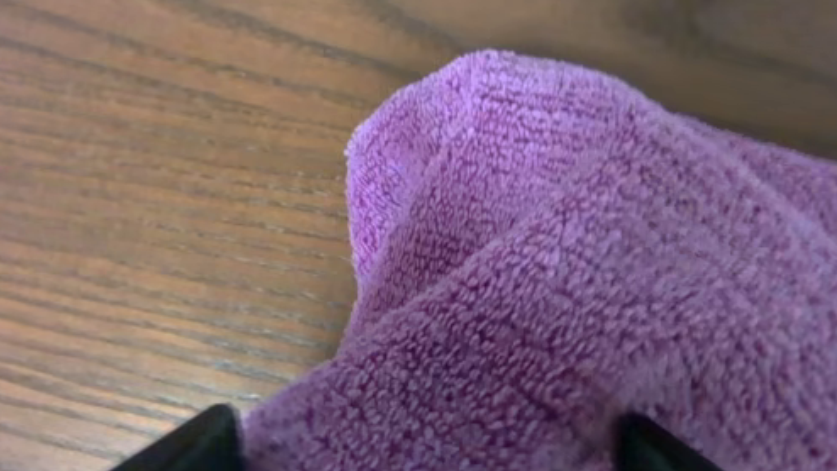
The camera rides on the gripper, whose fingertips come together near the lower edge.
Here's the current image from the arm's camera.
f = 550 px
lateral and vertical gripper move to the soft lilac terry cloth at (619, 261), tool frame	right 0.033 m / up 0.031 m
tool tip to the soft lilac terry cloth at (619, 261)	0.047 m
